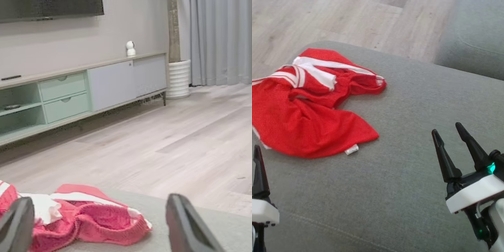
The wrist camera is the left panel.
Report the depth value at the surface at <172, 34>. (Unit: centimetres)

About 361.1 cm.

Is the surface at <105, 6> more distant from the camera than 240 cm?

Yes.

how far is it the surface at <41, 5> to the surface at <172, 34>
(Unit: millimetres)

About 1541 mm.

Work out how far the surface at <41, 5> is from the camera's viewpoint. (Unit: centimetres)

About 251.5 cm.

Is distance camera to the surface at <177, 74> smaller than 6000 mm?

Yes.

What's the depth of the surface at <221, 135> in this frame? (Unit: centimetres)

About 208.6 cm.

